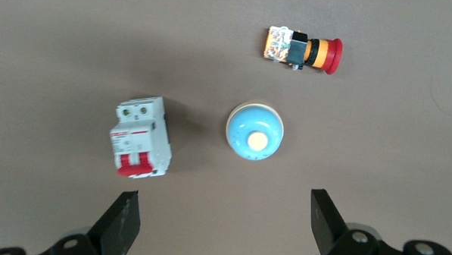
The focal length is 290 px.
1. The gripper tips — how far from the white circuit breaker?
about 135mm
